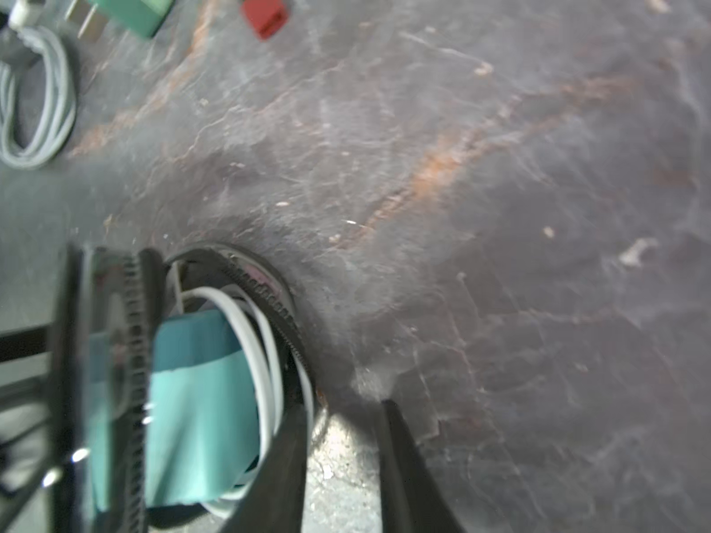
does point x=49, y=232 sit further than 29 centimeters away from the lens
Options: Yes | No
No

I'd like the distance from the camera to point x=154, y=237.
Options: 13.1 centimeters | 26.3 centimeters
13.1 centimeters

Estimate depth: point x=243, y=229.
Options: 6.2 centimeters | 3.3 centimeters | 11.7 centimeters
11.7 centimeters

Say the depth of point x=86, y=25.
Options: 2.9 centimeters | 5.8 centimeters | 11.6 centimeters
11.6 centimeters

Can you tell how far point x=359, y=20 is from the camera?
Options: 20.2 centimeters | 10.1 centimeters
10.1 centimeters

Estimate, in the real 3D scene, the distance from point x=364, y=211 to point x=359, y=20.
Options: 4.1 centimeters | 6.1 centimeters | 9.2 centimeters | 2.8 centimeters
6.1 centimeters

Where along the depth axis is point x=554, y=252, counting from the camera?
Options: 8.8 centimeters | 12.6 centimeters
8.8 centimeters

